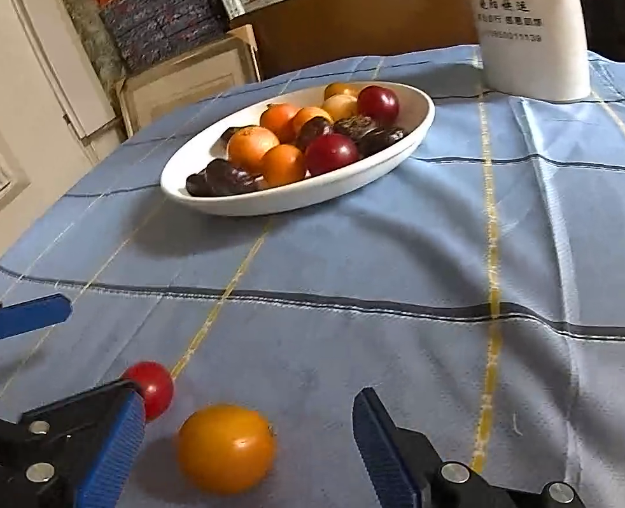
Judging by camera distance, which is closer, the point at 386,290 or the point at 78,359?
the point at 386,290

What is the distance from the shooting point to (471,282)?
0.191m

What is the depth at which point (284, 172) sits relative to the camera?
0.283 metres

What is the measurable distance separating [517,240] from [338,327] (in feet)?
0.382

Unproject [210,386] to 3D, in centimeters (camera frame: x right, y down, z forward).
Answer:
(-5.0, 6.6, 18.4)

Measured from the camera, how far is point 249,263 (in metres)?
0.257

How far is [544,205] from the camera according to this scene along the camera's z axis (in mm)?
224

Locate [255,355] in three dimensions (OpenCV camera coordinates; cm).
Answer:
(-2.8, 5.2, 19.3)

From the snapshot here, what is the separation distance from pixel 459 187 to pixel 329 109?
0.529 ft

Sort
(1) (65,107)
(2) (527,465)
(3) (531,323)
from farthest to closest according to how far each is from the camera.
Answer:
(1) (65,107) → (3) (531,323) → (2) (527,465)

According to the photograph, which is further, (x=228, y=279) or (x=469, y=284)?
(x=228, y=279)

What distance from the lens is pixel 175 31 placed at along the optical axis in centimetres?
130.6

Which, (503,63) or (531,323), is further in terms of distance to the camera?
(503,63)

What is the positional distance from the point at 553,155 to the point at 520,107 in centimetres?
10.4

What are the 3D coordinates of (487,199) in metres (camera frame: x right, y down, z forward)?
(0.118, -0.038, 0.243)

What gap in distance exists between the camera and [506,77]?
0.370 meters

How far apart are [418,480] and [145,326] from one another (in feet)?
0.690

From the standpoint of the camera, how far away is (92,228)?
1.309 feet

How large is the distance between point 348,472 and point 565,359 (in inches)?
4.07

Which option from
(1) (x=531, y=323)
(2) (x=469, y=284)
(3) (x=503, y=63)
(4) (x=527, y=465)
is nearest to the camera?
(4) (x=527, y=465)

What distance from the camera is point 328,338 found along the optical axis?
0.191 metres

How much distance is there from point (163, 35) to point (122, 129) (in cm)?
45.0

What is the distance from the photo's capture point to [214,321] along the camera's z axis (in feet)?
0.729
